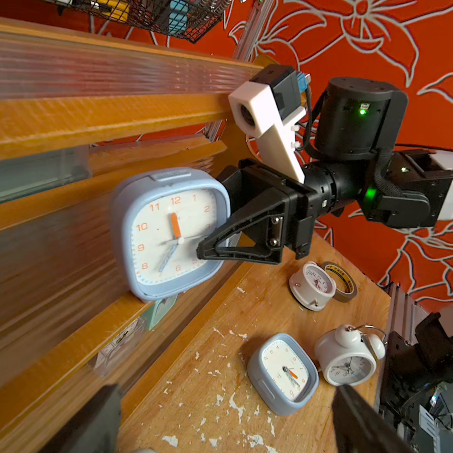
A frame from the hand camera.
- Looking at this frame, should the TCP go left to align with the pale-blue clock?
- Yes.
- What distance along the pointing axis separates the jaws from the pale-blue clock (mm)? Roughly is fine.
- 137 millimetres.
